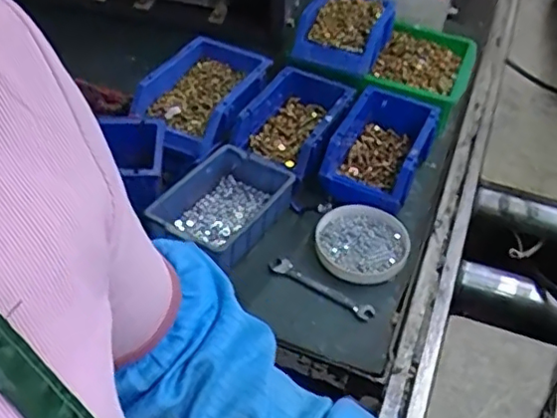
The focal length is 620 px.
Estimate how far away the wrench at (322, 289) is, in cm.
65.6
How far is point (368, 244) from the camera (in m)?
0.689
